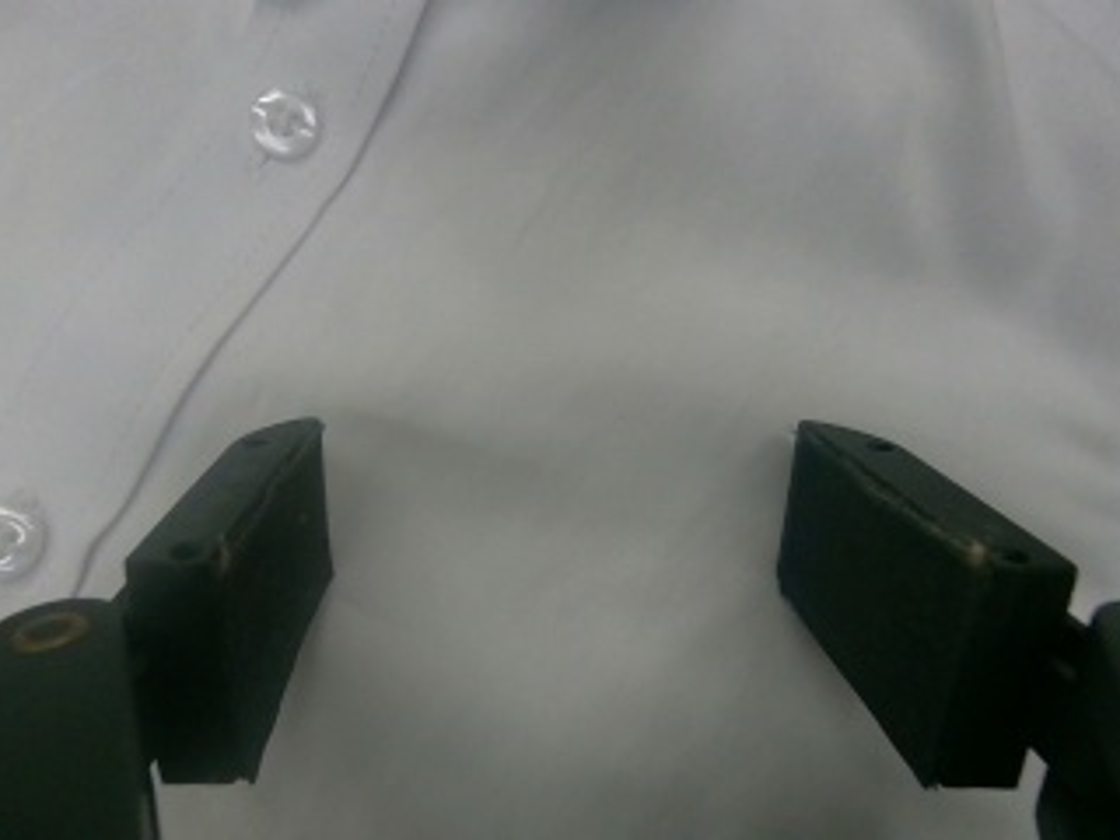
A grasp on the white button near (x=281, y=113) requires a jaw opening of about 10 millimeters.
